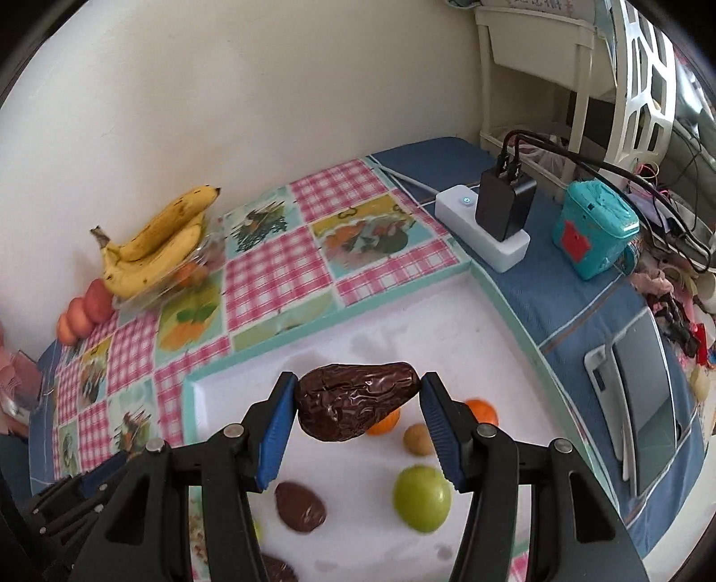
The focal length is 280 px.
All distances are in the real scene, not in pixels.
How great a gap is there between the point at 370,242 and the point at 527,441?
0.819 feet

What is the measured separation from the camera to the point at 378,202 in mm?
350

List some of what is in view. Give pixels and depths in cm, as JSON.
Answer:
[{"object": "green fruit", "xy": [422, 497], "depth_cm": 13.9}, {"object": "tangerine", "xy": [482, 412], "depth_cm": 16.3}, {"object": "wrinkled dark date", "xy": [354, 401], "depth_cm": 10.6}]

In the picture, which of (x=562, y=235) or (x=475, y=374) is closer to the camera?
(x=475, y=374)

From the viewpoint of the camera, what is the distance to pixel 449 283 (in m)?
0.242

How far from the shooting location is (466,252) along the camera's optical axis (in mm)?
278

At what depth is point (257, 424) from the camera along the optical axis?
79 mm

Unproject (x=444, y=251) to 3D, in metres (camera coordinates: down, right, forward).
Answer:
(-0.058, 0.091, 0.271)

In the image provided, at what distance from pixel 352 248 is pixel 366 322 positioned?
9.5 cm

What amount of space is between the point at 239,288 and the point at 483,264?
277 millimetres

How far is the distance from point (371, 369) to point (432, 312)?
0.461ft

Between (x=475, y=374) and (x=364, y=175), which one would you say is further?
(x=364, y=175)

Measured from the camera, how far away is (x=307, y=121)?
0.354 metres

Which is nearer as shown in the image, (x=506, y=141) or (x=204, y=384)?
(x=506, y=141)

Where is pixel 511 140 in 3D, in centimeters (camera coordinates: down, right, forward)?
(-30.4, 28.2, 37.4)

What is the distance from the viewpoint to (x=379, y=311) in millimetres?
242

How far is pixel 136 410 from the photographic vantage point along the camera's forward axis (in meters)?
0.245

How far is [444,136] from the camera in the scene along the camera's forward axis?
0.439 m
